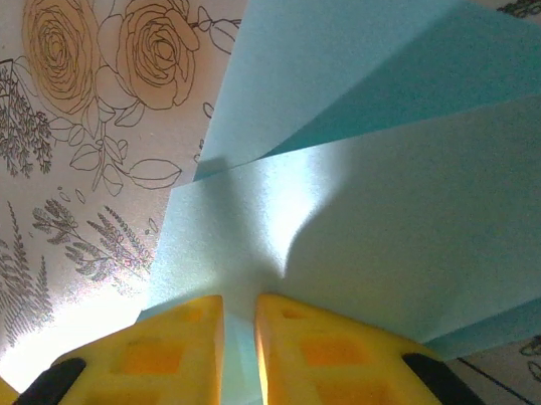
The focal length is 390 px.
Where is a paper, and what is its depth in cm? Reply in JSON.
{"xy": [412, 229], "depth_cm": 6.5}
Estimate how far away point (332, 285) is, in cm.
7.7
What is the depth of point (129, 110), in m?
0.10
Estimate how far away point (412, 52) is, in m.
0.06
